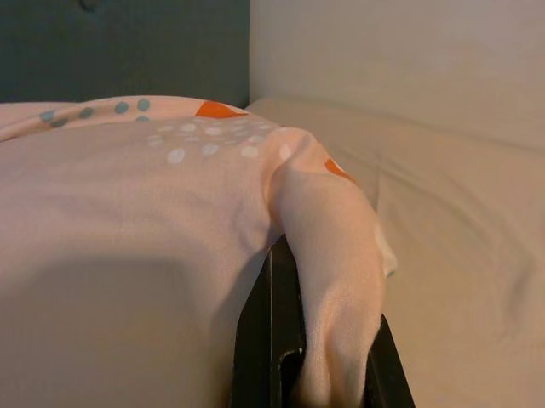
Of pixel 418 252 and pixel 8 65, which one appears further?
pixel 418 252

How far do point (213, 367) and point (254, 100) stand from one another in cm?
88.9

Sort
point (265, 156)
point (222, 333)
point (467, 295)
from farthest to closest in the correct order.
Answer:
point (467, 295)
point (265, 156)
point (222, 333)

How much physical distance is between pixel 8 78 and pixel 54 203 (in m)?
0.352

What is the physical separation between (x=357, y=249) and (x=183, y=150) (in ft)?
0.247

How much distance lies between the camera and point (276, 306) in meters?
0.069

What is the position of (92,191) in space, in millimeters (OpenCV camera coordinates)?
(-57, -3, 109)

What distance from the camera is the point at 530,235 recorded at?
553mm

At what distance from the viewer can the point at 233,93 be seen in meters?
0.870

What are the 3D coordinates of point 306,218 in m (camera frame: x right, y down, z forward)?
(0.009, 0.005, 0.089)

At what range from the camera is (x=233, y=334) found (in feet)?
0.272

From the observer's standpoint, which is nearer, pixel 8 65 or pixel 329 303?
pixel 329 303

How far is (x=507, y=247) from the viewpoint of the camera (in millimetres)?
533

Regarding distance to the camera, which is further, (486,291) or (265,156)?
(486,291)

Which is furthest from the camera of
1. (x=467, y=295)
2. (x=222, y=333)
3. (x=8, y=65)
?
(x=467, y=295)

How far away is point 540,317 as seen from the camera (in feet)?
1.471

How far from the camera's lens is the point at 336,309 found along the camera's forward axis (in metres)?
0.067

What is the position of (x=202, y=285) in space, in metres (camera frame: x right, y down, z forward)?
(-0.019, 0.024, 0.096)

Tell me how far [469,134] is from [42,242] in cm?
90.2

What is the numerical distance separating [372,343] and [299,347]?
0.014 metres

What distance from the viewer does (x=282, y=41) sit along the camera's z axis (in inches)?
31.76

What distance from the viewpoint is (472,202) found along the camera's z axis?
610 mm

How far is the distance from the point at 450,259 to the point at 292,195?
0.507m
